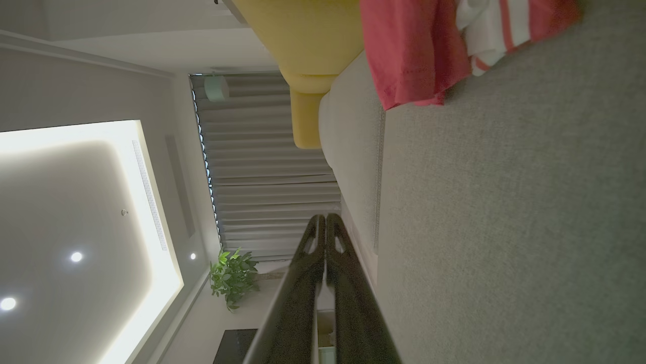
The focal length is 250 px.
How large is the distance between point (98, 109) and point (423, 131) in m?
2.969

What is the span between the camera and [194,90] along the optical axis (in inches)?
130.89

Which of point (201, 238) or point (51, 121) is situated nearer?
point (51, 121)

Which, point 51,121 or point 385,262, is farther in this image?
point 51,121

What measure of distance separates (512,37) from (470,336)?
7.28 inches

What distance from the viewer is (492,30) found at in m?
0.118

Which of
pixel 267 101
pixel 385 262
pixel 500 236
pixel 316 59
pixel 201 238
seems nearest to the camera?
pixel 500 236

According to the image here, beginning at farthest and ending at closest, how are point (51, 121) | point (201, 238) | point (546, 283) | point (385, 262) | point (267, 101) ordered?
point (201, 238)
point (267, 101)
point (51, 121)
point (385, 262)
point (546, 283)

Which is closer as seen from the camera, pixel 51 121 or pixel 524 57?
pixel 524 57

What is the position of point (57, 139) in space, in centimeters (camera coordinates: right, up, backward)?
(-215.8, 50.7, -191.8)

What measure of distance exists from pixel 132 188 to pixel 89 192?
20.97 inches

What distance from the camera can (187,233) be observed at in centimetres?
365.7

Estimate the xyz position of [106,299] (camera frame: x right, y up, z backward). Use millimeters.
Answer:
(-2129, -960, -2362)

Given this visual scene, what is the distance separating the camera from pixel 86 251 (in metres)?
2.180

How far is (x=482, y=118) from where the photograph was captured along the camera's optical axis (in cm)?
15.5

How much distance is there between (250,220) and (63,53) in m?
2.802

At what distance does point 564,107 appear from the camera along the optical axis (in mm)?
106

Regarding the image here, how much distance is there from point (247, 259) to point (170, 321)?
3.842 ft

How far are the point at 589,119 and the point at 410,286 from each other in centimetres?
21.7

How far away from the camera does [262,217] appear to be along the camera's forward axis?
4005mm

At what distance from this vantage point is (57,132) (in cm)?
184.7

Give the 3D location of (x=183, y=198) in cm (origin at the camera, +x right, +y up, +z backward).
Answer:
(-202.9, 4.9, -358.5)

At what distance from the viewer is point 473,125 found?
6.44 inches
